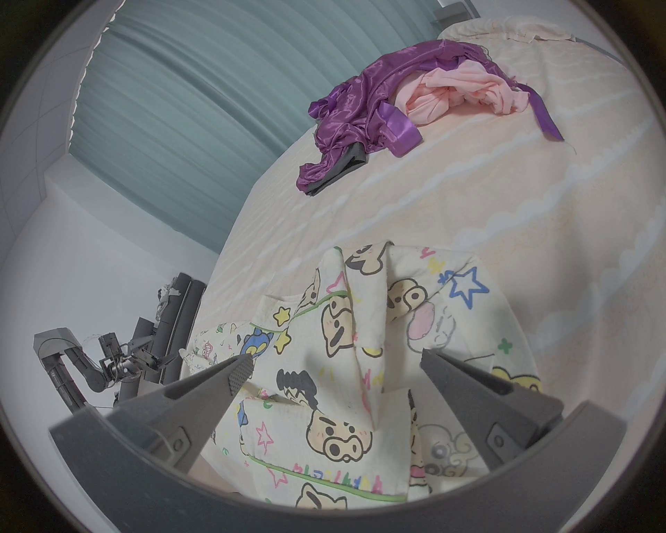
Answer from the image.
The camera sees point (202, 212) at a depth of 1663 mm.
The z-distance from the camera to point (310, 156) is 515 mm.
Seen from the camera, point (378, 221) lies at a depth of 183 mm.
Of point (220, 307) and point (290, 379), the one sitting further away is point (220, 307).
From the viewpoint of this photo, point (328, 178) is 299 mm away.
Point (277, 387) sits 121 mm from the camera.
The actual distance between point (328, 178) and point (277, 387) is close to 309 mm.
